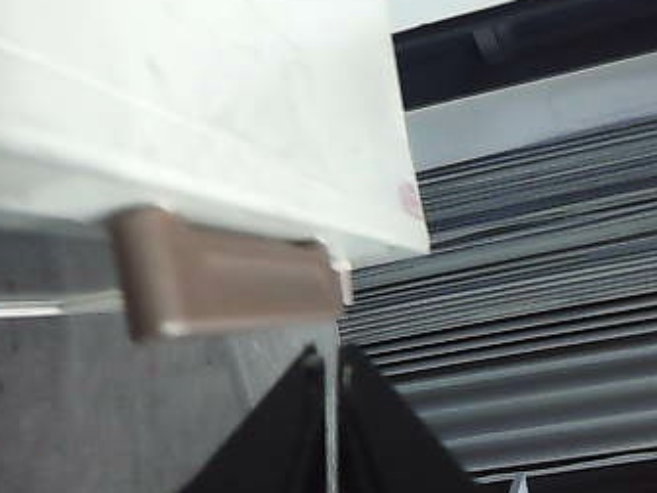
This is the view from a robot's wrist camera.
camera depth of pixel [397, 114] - 42 cm
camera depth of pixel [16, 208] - 17 cm
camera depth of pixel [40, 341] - 47 cm
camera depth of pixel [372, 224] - 32 cm
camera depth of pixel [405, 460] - 9 cm
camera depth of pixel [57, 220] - 18 cm
